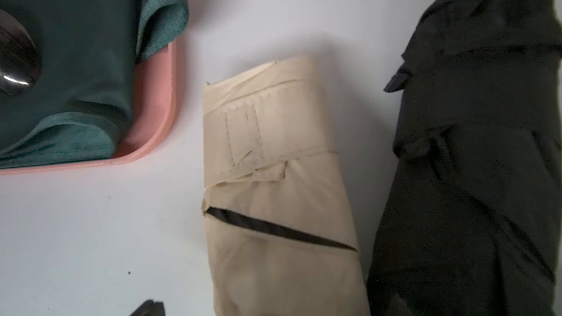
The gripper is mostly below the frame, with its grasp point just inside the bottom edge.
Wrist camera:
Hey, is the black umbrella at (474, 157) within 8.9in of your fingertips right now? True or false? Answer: true
